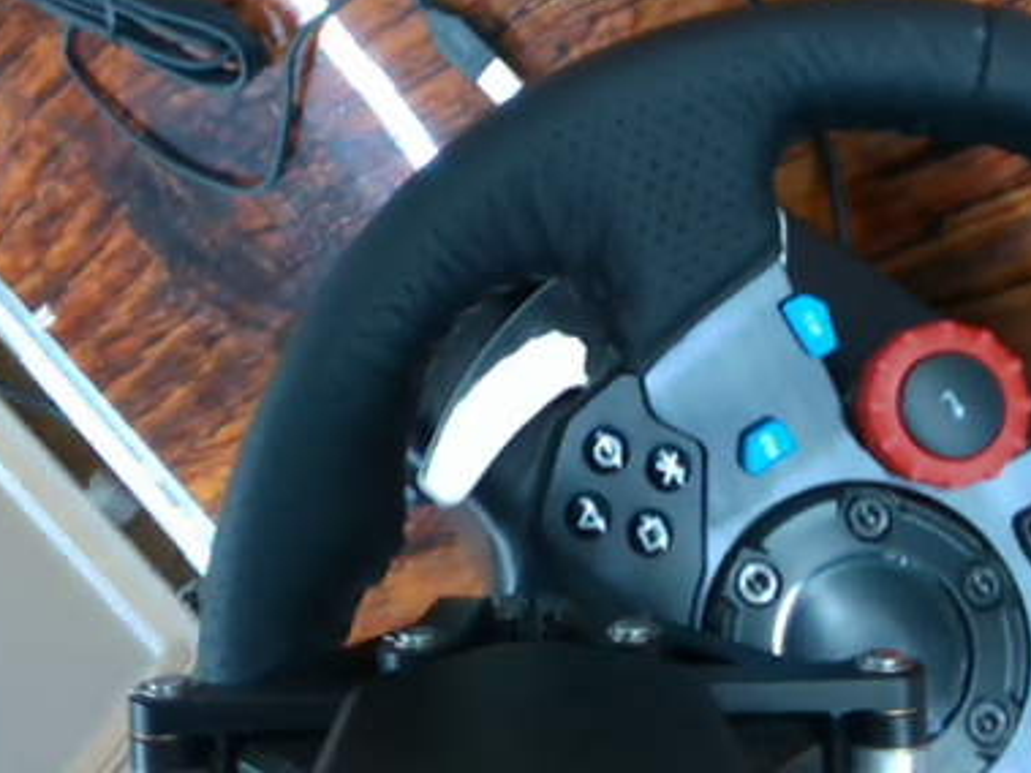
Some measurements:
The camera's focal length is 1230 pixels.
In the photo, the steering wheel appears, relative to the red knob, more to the left.
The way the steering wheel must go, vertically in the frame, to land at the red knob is down.
